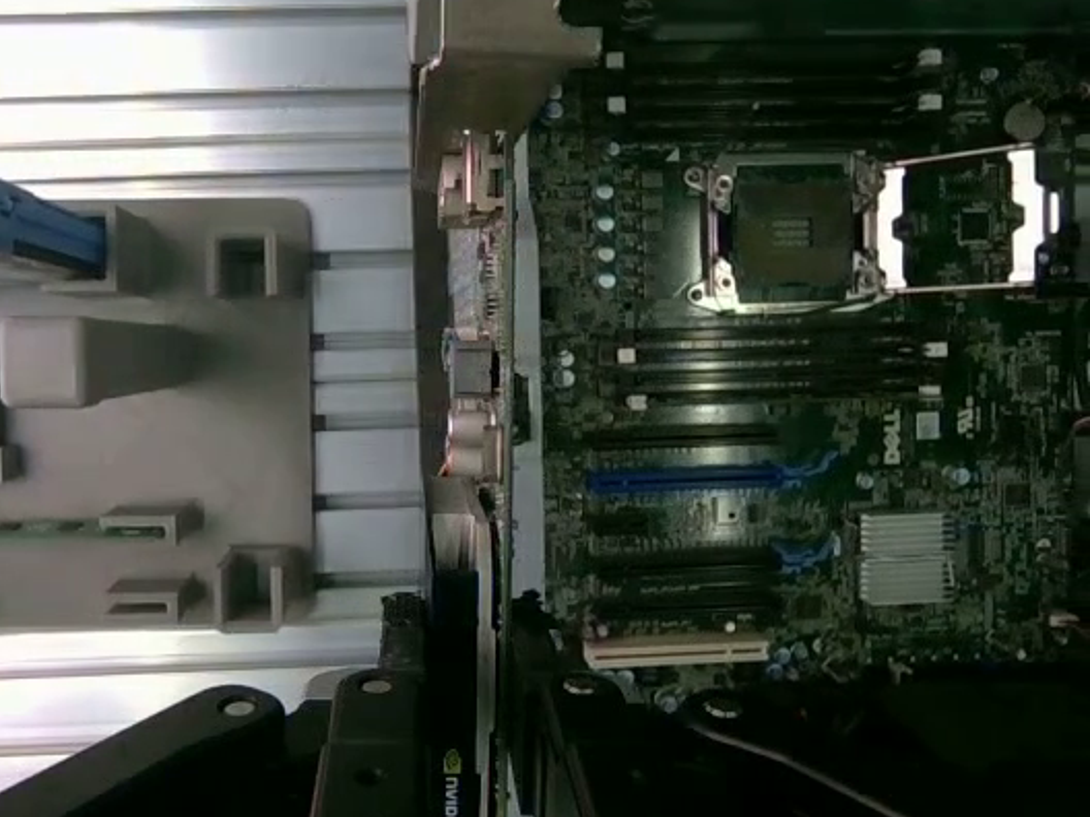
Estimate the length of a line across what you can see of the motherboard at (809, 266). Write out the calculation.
True size ≈ 30.5 cm
Edge pixels: (809, 44), (809, 675)
Apparent size = 675 − 44 = 631 px
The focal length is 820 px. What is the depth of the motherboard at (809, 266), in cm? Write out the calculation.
Depth = focal length × true size / apparent size = 820 × 30.5 / 631 = 39.6 cm
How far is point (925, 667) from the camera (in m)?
0.398
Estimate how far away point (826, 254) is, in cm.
38.6
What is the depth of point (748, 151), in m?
0.384
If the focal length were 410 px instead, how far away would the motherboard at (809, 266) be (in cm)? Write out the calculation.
Depth = focal length × true size / apparent size = 410 × 30.5 / 631 = 19.8 cm
